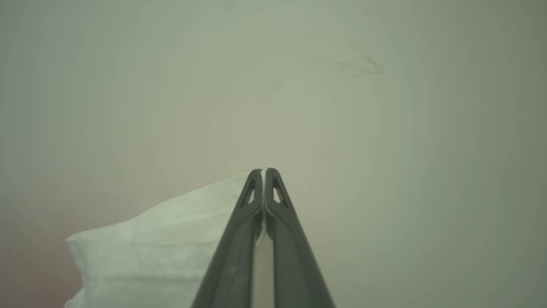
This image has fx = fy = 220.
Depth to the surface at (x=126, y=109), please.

about 27.2 cm

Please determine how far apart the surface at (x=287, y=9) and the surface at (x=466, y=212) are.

about 35.7 cm

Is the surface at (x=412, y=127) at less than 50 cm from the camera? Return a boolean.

true

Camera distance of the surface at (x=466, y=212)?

about 26.6 cm

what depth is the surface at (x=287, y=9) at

about 30.2 cm

